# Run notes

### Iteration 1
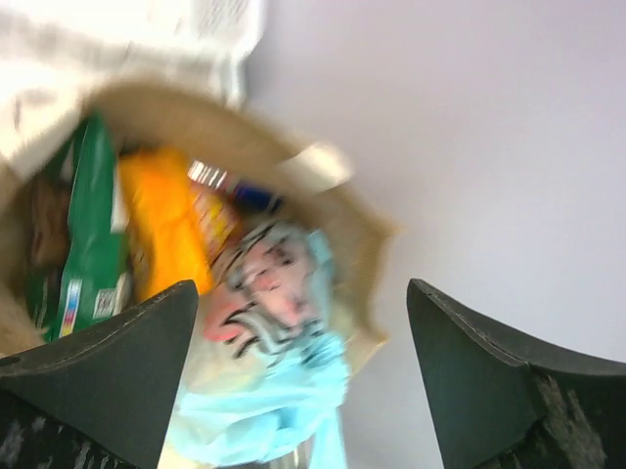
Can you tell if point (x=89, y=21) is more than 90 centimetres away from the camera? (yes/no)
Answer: No
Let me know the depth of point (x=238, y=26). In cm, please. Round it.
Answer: 39
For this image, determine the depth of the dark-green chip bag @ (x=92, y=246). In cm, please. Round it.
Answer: 26

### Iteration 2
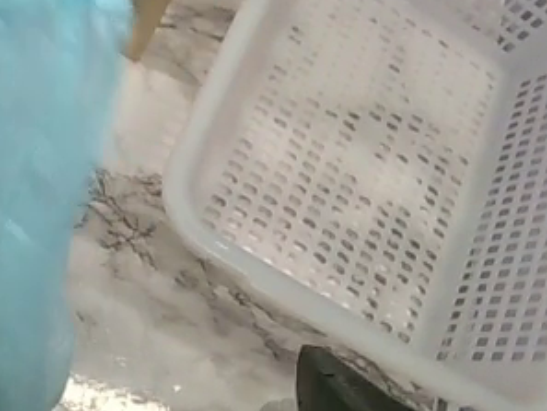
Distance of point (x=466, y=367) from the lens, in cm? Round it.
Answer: 48
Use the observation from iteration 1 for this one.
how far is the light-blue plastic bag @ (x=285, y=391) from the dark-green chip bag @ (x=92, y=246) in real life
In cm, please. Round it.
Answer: 18

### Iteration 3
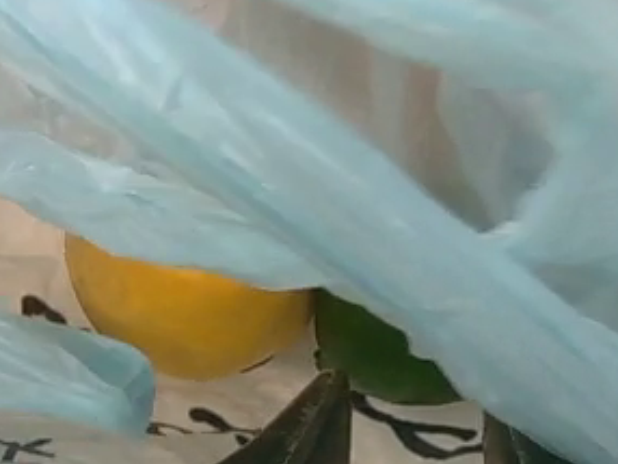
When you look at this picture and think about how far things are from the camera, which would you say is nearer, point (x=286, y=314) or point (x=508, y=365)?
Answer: point (x=508, y=365)

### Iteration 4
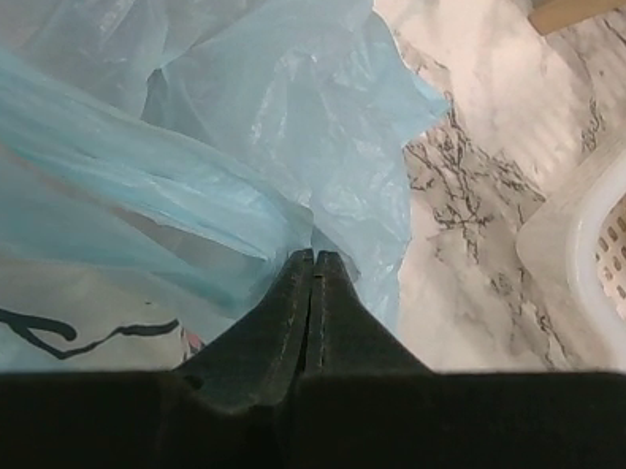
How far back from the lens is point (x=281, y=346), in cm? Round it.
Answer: 9

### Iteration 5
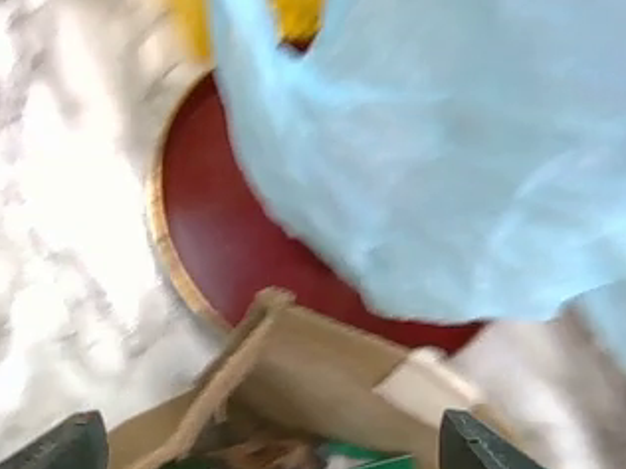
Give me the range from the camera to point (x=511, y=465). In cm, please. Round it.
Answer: 11

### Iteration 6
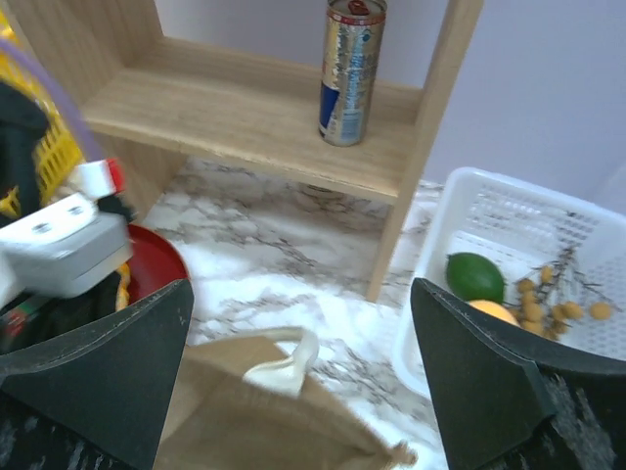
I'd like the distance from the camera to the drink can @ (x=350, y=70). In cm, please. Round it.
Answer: 34
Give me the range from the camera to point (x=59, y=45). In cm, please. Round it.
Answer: 39
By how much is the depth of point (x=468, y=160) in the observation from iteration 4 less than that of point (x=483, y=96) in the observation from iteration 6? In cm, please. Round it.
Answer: 21
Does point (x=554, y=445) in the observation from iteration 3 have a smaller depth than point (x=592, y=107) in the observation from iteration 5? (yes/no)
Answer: Yes
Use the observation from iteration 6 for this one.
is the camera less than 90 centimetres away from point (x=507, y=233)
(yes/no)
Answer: Yes
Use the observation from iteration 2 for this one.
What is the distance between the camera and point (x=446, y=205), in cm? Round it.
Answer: 56
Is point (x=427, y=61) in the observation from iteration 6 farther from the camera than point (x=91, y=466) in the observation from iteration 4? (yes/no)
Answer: Yes
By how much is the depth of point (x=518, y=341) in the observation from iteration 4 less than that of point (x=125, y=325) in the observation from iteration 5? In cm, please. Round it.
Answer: 20
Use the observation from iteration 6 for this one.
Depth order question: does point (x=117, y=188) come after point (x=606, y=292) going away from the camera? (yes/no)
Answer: No
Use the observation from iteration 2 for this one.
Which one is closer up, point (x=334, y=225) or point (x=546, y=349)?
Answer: point (x=546, y=349)
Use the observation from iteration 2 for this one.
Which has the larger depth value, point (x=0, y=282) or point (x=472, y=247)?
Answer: point (x=472, y=247)
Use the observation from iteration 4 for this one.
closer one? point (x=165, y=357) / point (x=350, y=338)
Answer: point (x=350, y=338)
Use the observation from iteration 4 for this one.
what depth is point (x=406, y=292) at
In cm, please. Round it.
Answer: 35
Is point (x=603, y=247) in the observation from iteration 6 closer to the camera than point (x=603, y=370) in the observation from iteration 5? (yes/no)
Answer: Yes
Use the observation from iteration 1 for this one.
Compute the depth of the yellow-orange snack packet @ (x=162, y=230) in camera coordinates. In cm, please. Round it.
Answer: 31
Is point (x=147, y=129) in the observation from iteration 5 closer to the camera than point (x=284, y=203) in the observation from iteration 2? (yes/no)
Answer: No
